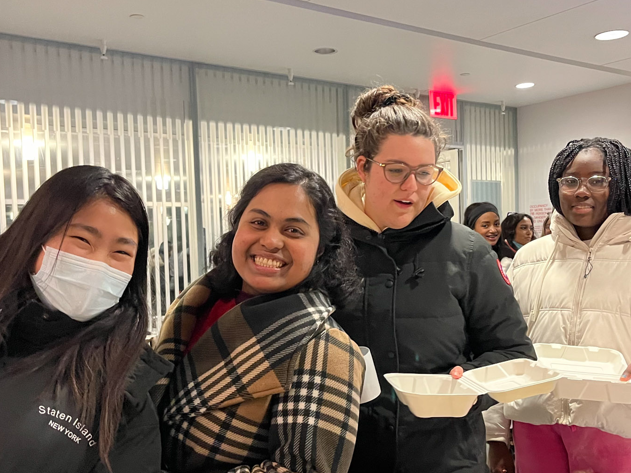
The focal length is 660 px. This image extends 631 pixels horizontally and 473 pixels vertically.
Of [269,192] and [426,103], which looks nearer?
[269,192]

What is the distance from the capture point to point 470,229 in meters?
1.77

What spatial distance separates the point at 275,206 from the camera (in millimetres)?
1398

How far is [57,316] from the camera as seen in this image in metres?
1.18

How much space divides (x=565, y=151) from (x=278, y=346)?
1.23 metres

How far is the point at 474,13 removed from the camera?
11.9 feet

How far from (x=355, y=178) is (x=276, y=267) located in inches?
21.9

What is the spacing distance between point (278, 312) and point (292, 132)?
3636 millimetres

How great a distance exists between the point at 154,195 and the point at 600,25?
2.88m

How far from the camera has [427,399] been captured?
1421 millimetres

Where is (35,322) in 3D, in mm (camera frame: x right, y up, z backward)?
(-498, -153, -1163)

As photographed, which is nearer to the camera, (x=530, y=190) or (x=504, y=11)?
(x=504, y=11)

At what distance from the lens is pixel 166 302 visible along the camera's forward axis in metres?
4.19

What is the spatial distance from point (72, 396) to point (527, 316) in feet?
4.78

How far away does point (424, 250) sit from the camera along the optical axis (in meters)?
1.71

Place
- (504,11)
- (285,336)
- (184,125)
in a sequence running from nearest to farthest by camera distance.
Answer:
(285,336), (504,11), (184,125)

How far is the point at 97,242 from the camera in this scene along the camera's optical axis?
3.99 feet

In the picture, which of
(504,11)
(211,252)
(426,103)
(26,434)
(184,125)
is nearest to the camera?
(26,434)

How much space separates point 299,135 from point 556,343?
3207 millimetres

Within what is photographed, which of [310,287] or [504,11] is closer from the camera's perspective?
[310,287]

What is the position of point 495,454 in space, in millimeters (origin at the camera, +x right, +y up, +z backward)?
(606, -731, -2161)

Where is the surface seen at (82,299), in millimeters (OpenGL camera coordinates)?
(-422, -114, -1185)

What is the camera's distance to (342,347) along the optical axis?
131cm
